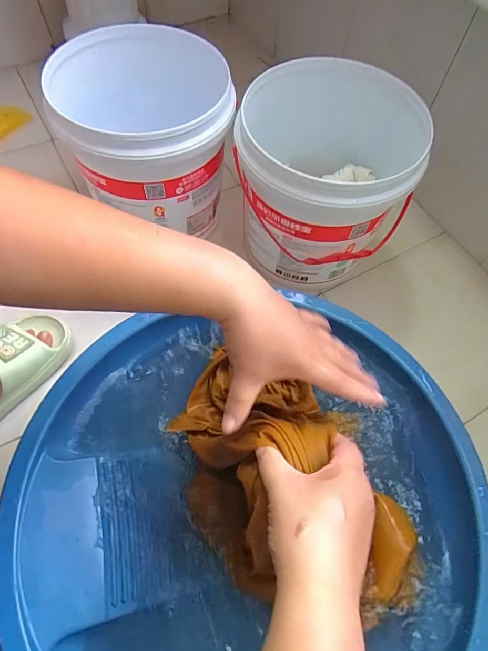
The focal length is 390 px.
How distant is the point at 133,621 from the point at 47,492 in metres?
0.152

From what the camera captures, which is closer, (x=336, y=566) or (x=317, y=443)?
(x=336, y=566)

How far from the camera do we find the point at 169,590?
38.8 centimetres

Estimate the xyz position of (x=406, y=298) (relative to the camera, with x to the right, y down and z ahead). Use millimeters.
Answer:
(304, -50, 728)

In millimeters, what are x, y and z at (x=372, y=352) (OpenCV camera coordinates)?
(165, 34, 501)

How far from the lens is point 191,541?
0.408m

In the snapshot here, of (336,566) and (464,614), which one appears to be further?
(464,614)

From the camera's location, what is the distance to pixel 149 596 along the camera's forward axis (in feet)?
1.261

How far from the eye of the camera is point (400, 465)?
0.457 m

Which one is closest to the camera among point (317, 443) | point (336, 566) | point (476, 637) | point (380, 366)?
point (336, 566)

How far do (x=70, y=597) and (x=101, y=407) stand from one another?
18.7 centimetres

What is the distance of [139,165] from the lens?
520 millimetres

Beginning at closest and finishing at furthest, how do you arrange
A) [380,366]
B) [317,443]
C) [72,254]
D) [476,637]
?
1. [72,254]
2. [317,443]
3. [476,637]
4. [380,366]

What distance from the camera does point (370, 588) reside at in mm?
394

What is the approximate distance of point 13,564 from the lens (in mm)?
370

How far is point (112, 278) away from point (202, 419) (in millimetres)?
249

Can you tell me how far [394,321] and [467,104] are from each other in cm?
36.6

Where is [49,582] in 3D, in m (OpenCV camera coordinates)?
(-0.186, 0.246, 0.372)

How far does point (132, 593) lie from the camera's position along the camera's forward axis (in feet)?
1.262

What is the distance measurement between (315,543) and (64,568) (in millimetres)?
292

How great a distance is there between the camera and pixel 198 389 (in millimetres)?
487

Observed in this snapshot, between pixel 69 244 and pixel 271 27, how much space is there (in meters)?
1.158

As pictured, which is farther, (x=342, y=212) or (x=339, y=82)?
(x=339, y=82)
